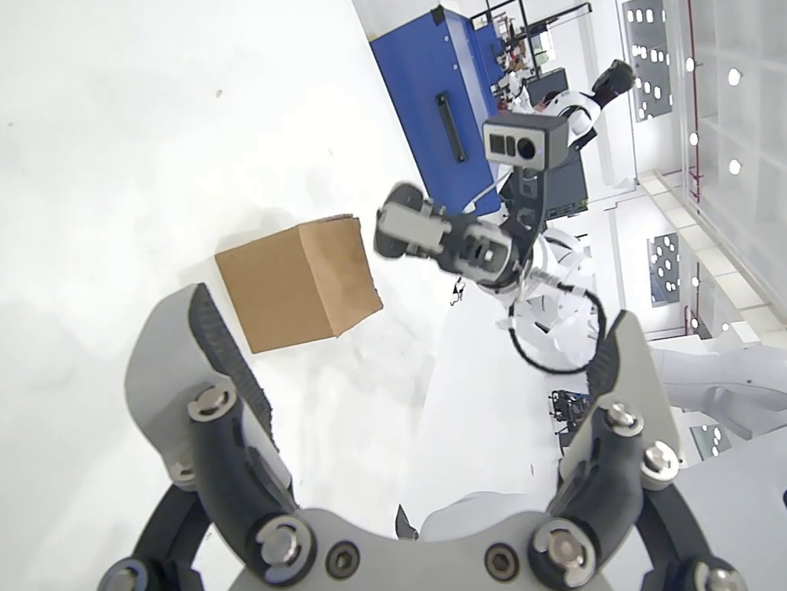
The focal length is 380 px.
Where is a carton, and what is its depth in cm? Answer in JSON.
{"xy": [297, 284], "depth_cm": 25.8}
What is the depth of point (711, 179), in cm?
638.8
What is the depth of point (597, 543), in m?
0.059
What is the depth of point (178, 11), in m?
0.276
